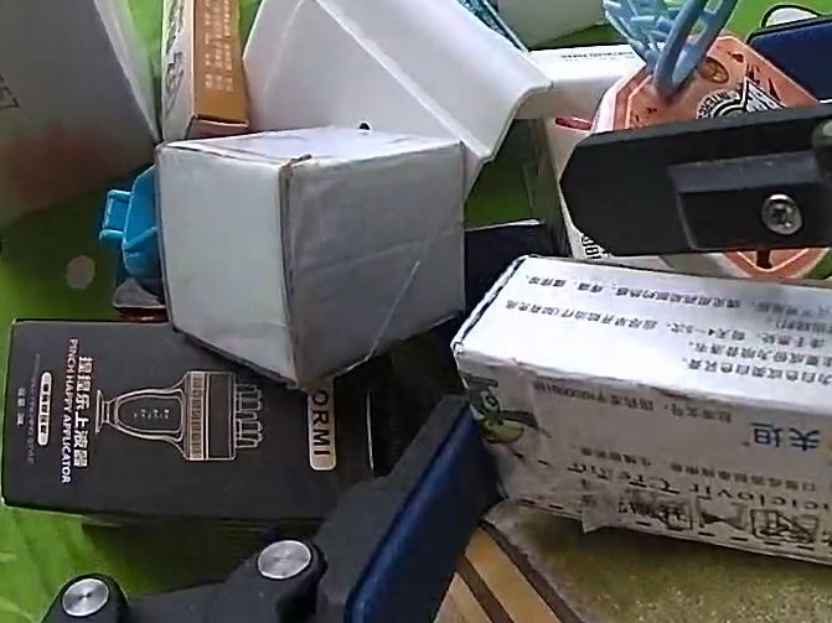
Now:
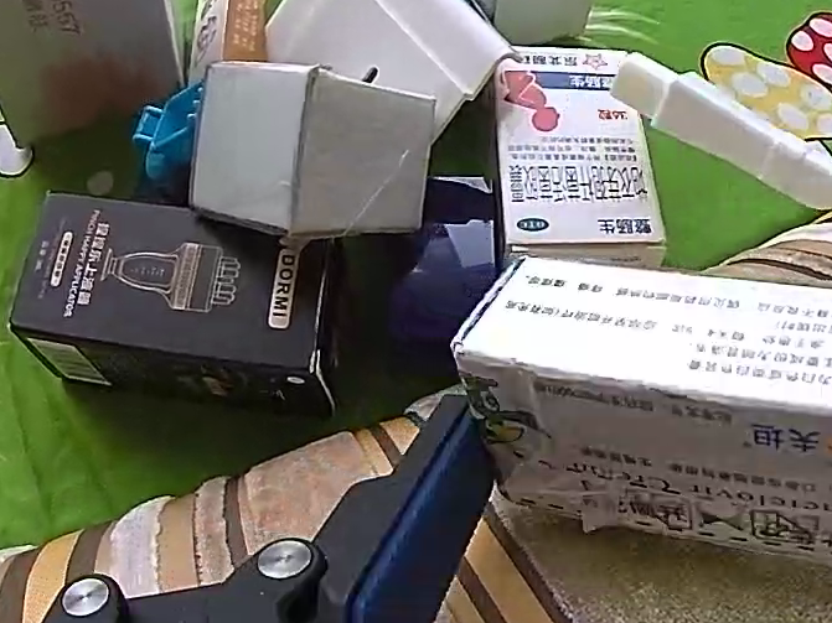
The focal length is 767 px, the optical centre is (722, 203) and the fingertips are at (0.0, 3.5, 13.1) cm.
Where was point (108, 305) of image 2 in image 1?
[111, 464]
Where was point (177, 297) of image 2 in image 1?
[193, 445]
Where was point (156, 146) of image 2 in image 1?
[130, 245]
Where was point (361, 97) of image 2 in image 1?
[352, 179]
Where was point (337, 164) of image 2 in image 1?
[341, 274]
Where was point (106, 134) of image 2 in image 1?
[76, 213]
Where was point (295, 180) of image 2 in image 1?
[289, 313]
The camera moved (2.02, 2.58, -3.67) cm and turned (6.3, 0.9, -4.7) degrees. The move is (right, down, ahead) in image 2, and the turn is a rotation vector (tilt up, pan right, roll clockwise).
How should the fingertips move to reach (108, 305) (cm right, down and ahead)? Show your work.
Same point in image 1: (111, 464)
Lens distortion: too large to triangulate
Depth ≈ 13.0 cm
Right of the camera ≈ -13.8 cm
Down from the camera ≈ 2.3 cm
Offset = (right, down, depth) - fingertips = (-13.8, 2.3, 13.0) - (0.0, 3.5, 13.1) = (-13.8, -1.2, -0.1) cm
Would the fingertips close on that exact spot? no
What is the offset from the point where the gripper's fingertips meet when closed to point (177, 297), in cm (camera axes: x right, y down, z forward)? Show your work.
Same point in image 1: (193, 445)
Lens distortion: too large to triangulate
Depth ≈ 13.8 cm
Right of the camera ≈ -12.1 cm
Down from the camera ≈ 2.1 cm
Offset = (right, down, depth) - fingertips = (-12.1, 2.1, 13.8) - (0.0, 3.5, 13.1) = (-12.1, -1.4, 0.7) cm
Would the fingertips close on that exact spot? no
